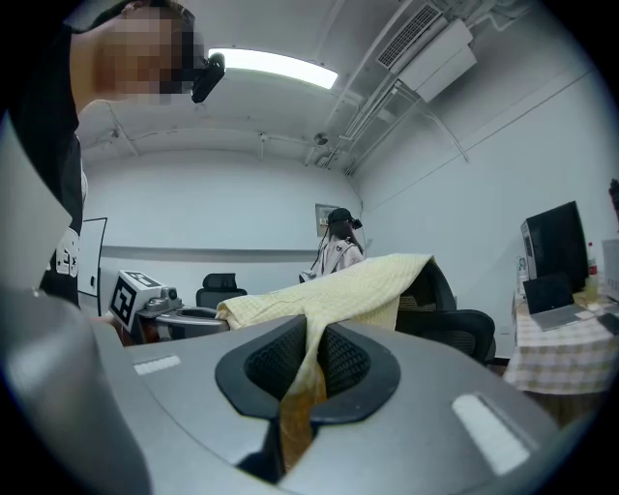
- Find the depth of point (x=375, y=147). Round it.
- 85 in.
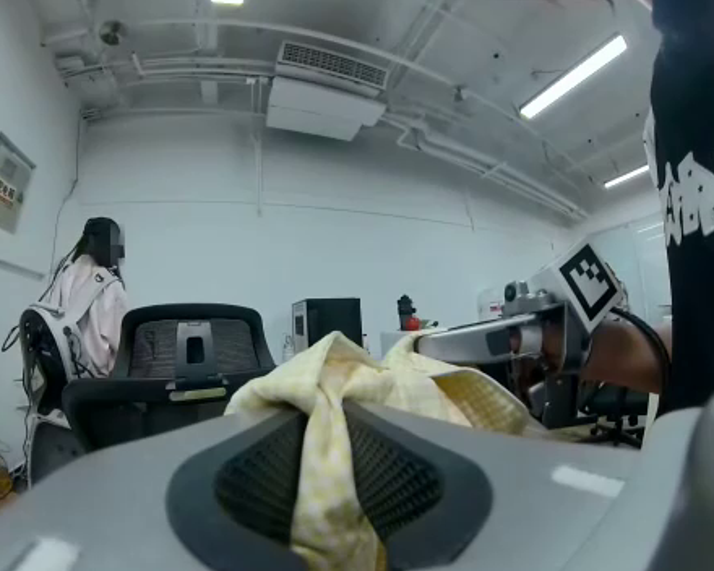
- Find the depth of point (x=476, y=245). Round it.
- 124 in.
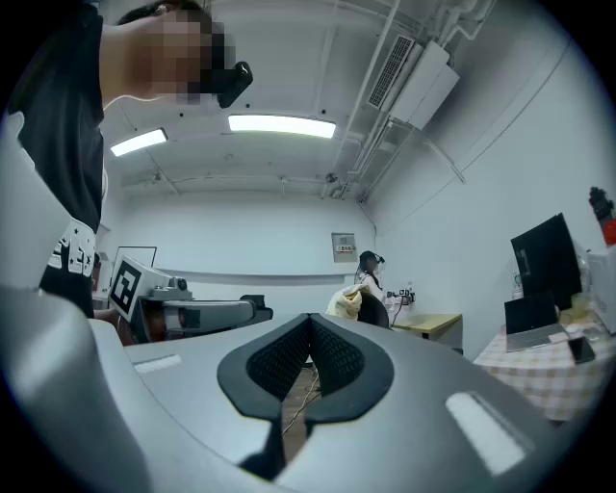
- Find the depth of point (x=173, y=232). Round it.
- 89 in.
